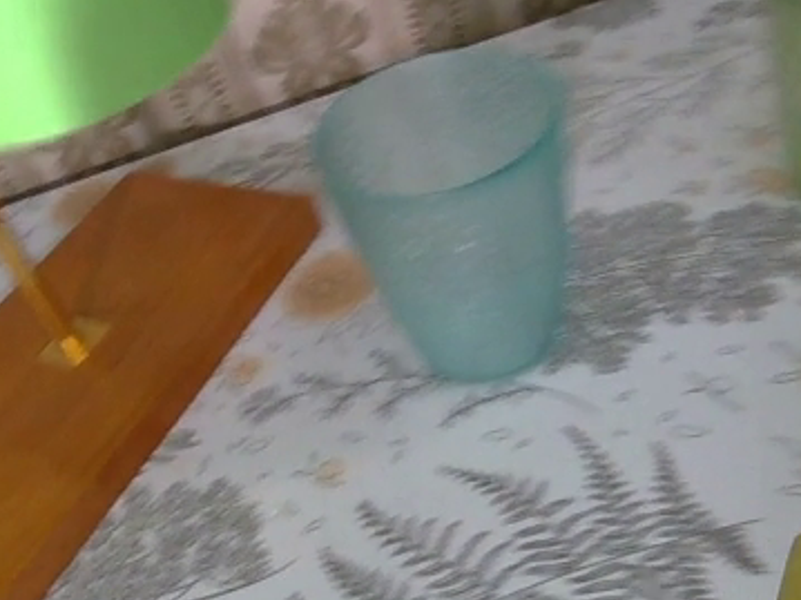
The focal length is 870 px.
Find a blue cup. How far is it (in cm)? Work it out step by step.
Location: (438, 155)
Edge pixels: (437, 55), (442, 376)
Span in the image = √((442 − 437)² + (376 − 55)²) = 321 px
True span ≈ 11.0 cm
Distance = focal length × true span ÷ span in the image = 870 × 11.0 ÷ 321 = 29.8 cm
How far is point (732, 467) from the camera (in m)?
0.259
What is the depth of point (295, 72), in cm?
50.3
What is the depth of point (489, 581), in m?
0.257
